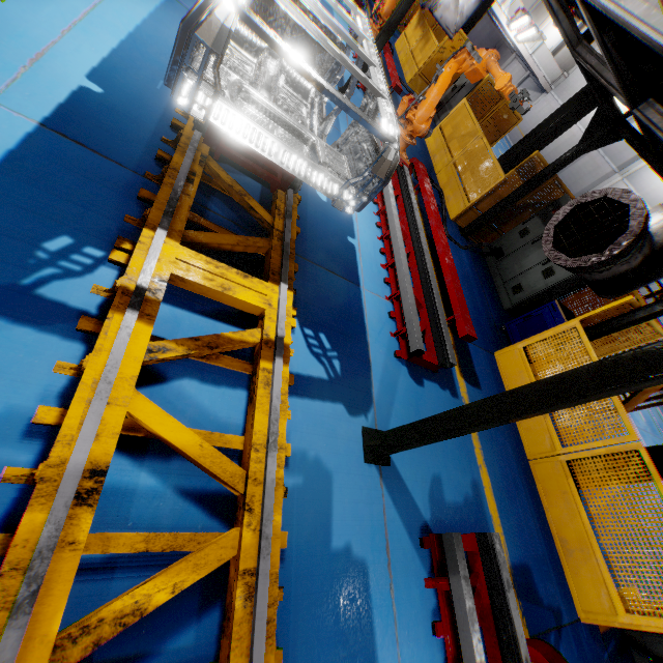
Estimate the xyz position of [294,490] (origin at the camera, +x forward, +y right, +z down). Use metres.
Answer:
(2.77, -0.31, 1.33)

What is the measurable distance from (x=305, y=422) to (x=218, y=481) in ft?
3.20

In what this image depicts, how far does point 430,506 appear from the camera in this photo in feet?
12.0

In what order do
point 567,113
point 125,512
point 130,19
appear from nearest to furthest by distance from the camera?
point 125,512, point 130,19, point 567,113

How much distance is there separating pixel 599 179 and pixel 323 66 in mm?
25112

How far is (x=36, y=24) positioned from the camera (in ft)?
10.7

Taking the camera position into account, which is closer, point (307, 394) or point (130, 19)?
point (307, 394)

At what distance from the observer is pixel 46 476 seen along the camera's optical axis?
173cm

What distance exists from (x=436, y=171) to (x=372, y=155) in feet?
25.2

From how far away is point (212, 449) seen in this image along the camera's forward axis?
2.35 m

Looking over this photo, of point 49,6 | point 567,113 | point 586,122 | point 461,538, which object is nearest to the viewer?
point 461,538

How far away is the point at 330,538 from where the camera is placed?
2.78 m

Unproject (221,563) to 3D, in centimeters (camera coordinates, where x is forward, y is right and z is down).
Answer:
(208, -69, 145)

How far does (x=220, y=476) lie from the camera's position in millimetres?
2303

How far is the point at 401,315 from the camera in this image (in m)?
4.82

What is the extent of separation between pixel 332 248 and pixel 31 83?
3354 mm

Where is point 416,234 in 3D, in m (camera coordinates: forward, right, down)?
(6.16, 1.59, -1.80)

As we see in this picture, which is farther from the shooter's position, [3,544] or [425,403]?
[425,403]

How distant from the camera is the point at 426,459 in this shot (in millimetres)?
3953

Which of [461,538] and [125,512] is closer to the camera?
[125,512]

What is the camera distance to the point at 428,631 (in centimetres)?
296

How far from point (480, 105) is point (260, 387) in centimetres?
1151

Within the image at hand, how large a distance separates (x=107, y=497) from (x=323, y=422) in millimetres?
1799
